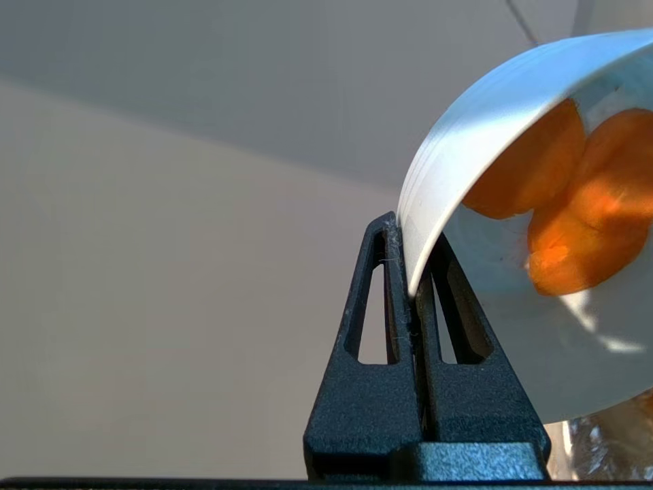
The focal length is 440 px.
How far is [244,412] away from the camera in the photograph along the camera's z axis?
0.840ft

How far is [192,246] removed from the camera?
216 millimetres

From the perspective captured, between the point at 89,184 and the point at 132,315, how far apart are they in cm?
5.9

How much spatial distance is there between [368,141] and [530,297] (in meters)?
0.162

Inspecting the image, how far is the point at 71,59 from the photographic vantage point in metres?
0.169

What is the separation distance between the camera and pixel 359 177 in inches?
11.47

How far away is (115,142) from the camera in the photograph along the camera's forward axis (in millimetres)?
184

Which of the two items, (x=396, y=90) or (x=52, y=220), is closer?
(x=52, y=220)

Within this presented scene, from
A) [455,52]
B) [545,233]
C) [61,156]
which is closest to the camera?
[545,233]

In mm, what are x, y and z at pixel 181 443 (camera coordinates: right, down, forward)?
(-73, 101, 230)

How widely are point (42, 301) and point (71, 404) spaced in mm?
47

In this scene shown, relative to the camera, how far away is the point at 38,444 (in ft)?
0.602

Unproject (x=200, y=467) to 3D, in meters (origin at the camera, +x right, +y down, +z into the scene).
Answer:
(-0.067, 0.120, 0.241)

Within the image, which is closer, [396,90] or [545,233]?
[545,233]

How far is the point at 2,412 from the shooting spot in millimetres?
173

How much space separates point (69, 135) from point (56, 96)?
0.54 inches

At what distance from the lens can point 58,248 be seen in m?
0.177

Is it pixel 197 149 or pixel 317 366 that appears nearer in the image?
pixel 197 149

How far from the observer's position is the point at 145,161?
0.635ft

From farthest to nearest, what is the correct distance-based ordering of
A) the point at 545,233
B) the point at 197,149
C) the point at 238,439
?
the point at 238,439, the point at 197,149, the point at 545,233

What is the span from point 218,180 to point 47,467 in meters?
0.140

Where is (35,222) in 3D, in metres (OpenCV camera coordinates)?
(-0.105, -0.008, 0.170)

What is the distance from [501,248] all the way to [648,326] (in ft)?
0.188
